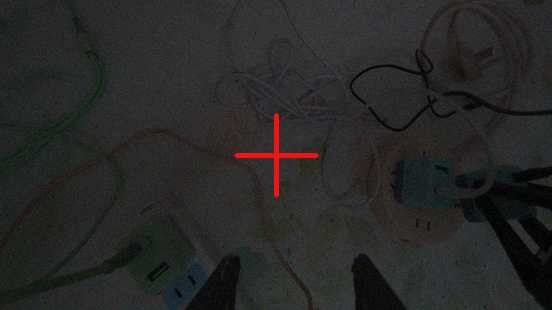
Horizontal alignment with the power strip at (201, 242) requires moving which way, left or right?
Going by the photo, left.
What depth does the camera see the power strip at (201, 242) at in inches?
Estimated at 8.0 inches.
